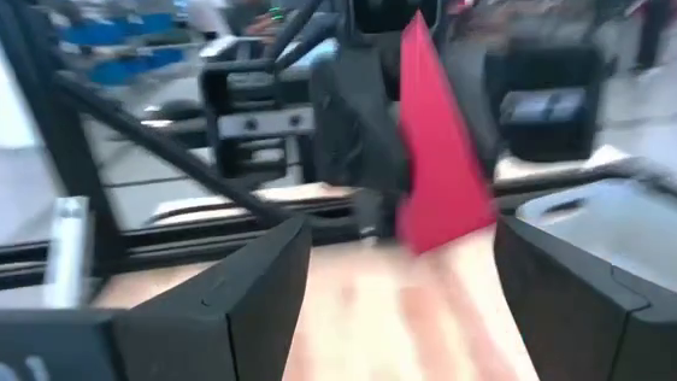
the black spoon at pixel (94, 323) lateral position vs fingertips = not in frame
